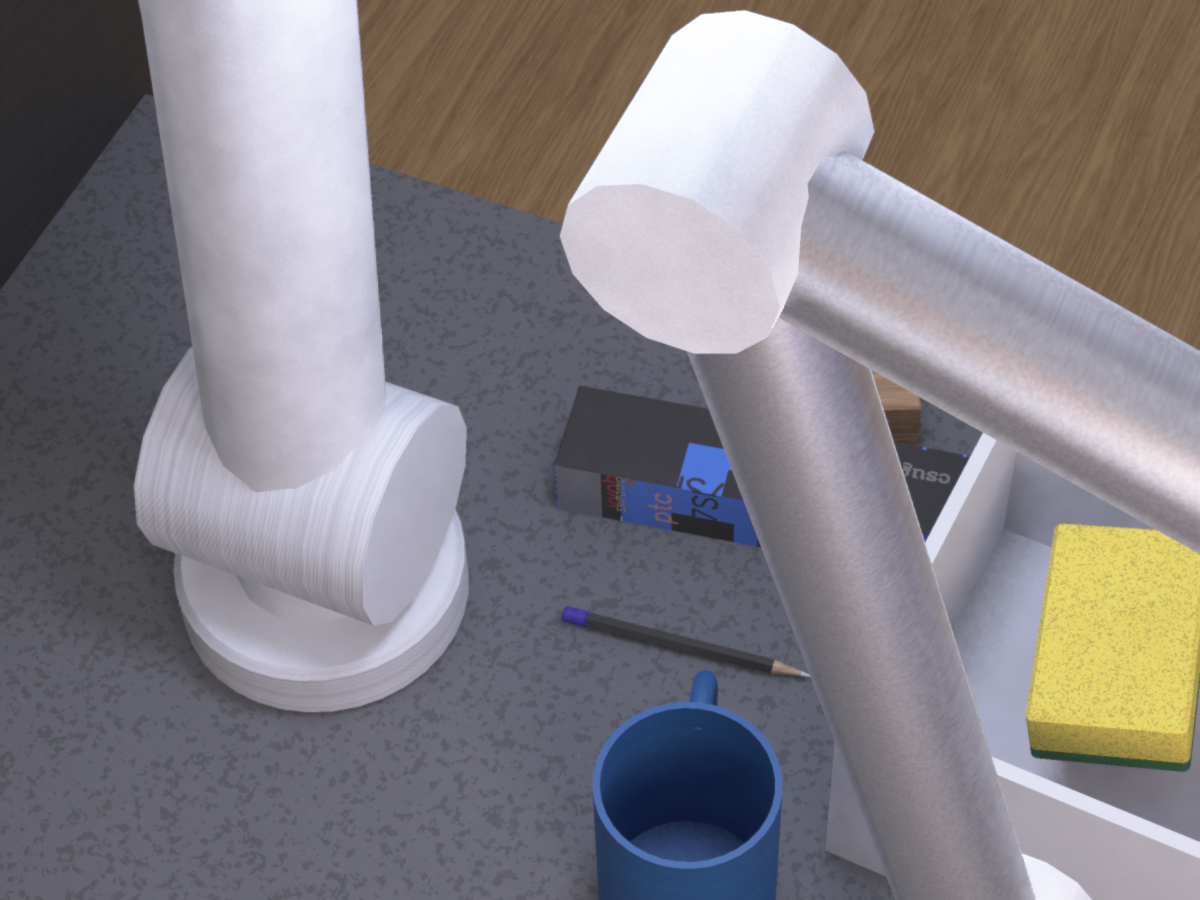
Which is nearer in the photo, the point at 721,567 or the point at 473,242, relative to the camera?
the point at 721,567

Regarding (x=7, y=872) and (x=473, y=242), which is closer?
(x=7, y=872)

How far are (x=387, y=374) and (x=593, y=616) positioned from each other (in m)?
0.184

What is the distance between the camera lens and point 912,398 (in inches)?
49.54

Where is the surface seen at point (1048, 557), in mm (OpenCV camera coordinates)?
(213, 51, 1245)

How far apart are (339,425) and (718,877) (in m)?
0.244

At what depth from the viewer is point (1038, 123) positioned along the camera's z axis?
2.454 meters

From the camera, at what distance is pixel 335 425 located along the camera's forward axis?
109.6 centimetres

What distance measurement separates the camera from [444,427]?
1155 millimetres

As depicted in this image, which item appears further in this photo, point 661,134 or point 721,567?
point 721,567

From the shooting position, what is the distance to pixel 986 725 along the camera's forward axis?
1191 mm

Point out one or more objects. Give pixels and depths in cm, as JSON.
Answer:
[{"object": "mug", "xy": [687, 805], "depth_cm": 115.3}, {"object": "sponge", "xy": [1117, 650], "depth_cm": 109.8}]

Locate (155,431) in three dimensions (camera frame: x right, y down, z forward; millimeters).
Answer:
(-192, -8, 1135)

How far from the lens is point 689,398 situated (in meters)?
1.312

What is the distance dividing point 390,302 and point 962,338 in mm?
749

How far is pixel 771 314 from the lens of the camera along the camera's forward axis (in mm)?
631

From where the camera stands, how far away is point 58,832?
1174mm

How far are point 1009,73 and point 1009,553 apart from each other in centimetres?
132.5
